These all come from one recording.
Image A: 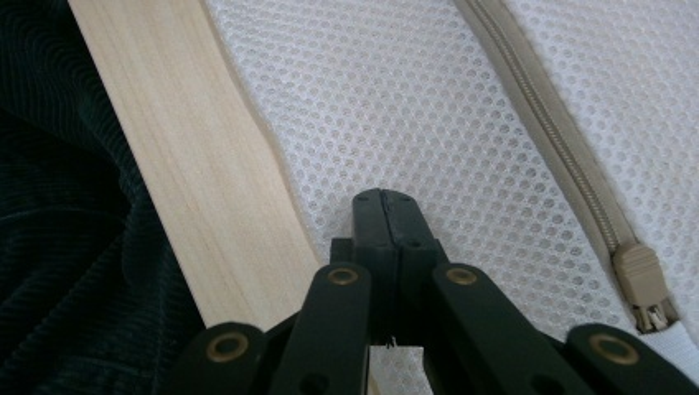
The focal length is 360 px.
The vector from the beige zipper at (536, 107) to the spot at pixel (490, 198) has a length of 3.2 cm.
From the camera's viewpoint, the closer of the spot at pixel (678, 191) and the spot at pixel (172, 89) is the spot at pixel (678, 191).
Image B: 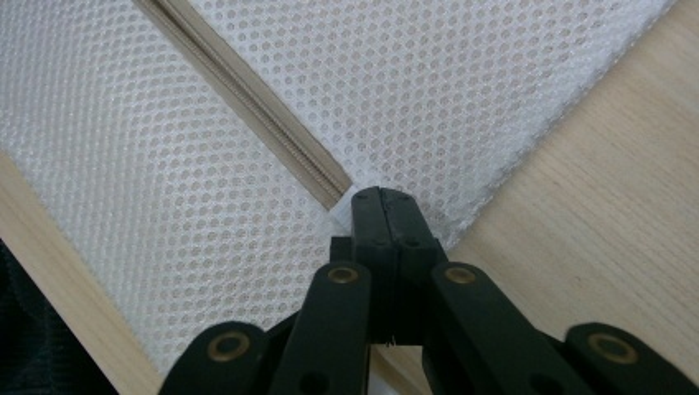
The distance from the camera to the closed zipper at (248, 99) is 12.2 cm.
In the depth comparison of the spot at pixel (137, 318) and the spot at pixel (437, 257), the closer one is the spot at pixel (437, 257).
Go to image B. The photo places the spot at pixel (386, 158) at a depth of 11.4 cm.
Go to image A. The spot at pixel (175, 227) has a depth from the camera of 11.8 cm.
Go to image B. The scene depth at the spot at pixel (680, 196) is 10.1 cm.
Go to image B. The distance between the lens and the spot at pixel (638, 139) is 10.4 cm.
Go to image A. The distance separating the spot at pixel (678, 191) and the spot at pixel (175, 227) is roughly 15.5 cm.
